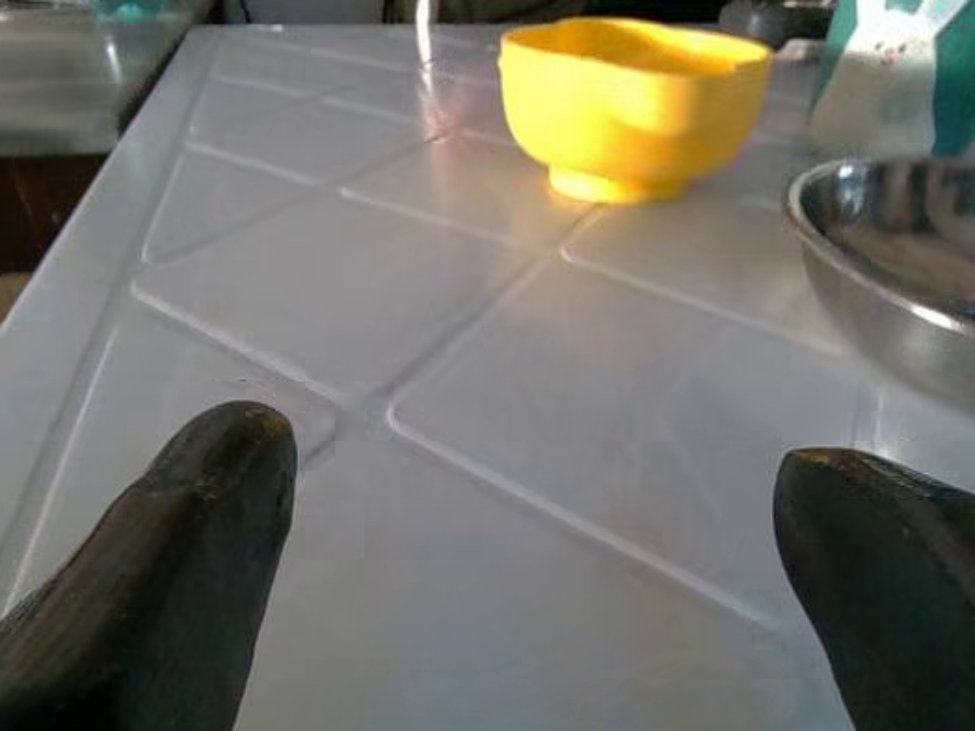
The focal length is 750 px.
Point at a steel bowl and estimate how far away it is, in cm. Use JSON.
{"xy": [940, 261], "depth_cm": 24.8}
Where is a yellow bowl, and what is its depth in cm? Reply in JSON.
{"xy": [635, 108], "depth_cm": 25.7}
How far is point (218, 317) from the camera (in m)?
0.22
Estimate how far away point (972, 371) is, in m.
0.18
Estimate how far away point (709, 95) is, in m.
0.25
